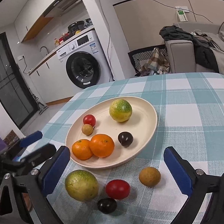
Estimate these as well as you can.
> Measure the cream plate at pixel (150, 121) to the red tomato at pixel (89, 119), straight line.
That's roughly 139 millimetres.
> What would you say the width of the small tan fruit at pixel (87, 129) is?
Best guess: 27 millimetres.
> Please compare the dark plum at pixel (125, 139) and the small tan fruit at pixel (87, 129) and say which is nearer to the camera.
The dark plum.
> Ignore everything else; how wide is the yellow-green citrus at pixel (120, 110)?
Just about 48 millimetres.
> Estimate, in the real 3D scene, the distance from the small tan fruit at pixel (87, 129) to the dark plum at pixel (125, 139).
It's about 98 millimetres.
